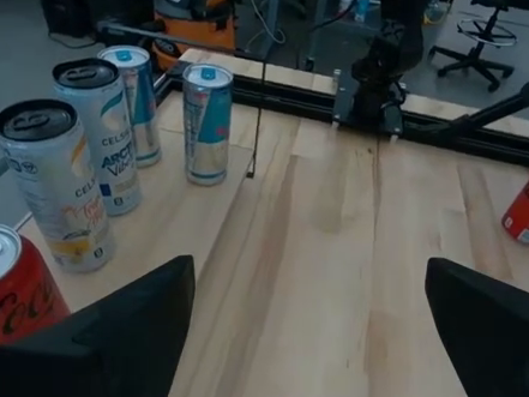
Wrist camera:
1. If you crop this photo a little at a time from the top edge, which of the Red Bull can at 130,56 or the silver can at 38,127 gets cut off first?
[A] the Red Bull can
[B] the silver can
[A]
2. After rotating the frame by 180°, which direction from the silver can at 38,127, right or left, would you look to find the Red Bull can at 130,56?
[A] left
[B] right
[A]
3. Want the silver can at 38,127 farther from the image centre? Push it from which side, right or left?
[A] left
[B] right
[B]
4. If the image is read out row by row starting from the top, is the silver can at 38,127 reached after the Red Bull can at 130,56?
[A] no
[B] yes
[B]
5. If the Red Bull can at 130,56 were perfectly sharp in this shot, would any blur on the silver can at 38,127 come from it being in front of the focus or behind the focus?
[A] behind the focus
[B] in front of the focus
[B]
6. If the silver can at 38,127 is ranked as less distant from the camera than the Red Bull can at 130,56, is that ranking wrong or correct?
[A] correct
[B] wrong
[A]
